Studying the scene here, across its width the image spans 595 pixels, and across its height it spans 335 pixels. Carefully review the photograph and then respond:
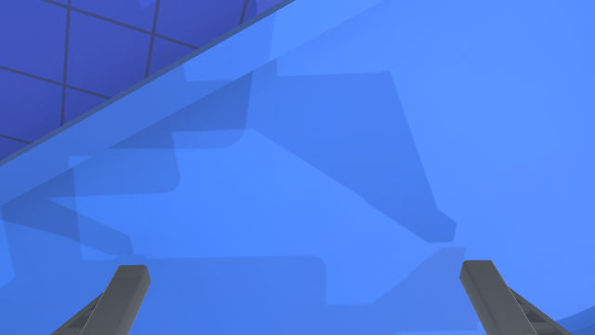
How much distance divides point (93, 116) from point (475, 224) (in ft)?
0.326

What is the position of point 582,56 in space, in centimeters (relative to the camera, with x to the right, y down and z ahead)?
(6.4, -2.5, 9.0)

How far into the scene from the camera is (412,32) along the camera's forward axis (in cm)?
8.7

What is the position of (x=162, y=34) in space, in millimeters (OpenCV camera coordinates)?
(-30, -29, 89)

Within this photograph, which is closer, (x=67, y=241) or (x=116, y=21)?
(x=116, y=21)

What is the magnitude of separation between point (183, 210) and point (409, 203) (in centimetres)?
6.0

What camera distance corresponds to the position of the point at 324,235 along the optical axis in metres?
0.112

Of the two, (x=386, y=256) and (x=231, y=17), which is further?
(x=386, y=256)

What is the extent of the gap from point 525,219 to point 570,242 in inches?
0.68

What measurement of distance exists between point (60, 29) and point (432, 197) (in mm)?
97

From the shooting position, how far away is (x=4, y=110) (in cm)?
9.6

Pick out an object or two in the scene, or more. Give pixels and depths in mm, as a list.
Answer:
- tray (323, 176): 103 mm

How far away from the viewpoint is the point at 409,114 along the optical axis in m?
0.095

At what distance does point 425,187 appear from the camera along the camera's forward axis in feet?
0.345

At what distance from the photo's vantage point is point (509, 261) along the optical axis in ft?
0.386

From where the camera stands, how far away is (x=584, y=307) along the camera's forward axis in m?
0.127

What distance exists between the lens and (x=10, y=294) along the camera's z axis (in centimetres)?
12.0
